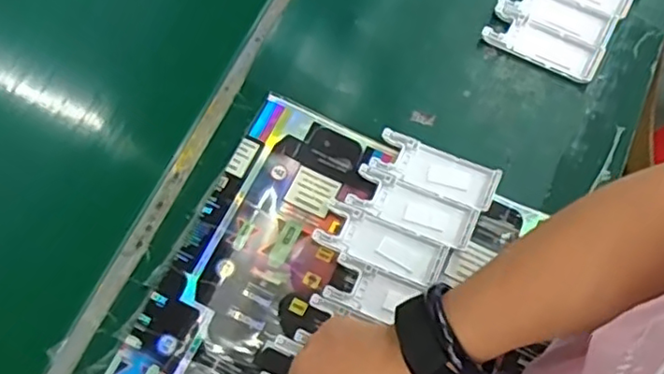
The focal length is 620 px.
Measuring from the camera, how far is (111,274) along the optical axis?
50.8 cm

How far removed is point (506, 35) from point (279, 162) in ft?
0.810

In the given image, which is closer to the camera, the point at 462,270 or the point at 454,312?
the point at 454,312

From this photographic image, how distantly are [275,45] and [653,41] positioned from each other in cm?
35.5

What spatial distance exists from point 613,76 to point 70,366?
1.723 ft

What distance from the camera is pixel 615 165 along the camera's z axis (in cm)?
53.9

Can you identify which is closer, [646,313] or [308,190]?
[646,313]

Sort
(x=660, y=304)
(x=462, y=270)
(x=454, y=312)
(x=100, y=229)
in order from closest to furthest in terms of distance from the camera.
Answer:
(x=660, y=304)
(x=454, y=312)
(x=462, y=270)
(x=100, y=229)

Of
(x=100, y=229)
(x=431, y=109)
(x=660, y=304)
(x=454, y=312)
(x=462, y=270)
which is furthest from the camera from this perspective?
(x=100, y=229)

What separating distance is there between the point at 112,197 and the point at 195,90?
388 millimetres

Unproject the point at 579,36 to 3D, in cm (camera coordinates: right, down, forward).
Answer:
(23.4, -14.2, 59.0)

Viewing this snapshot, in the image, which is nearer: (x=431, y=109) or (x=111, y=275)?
(x=111, y=275)

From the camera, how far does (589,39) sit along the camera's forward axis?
58.8 cm

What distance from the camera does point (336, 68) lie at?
1.907 feet

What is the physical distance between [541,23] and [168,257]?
0.404 meters

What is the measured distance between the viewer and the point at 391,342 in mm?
394

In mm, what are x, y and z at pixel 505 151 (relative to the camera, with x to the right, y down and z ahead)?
(153, -32, 550)

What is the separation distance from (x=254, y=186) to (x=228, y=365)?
14.8 cm

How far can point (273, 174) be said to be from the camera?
1.775 ft

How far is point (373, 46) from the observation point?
0.582 meters

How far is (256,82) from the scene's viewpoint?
22.57 inches

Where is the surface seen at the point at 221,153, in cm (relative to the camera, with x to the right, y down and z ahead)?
(-9.7, -2.9, 54.7)

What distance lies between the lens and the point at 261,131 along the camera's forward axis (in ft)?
1.814
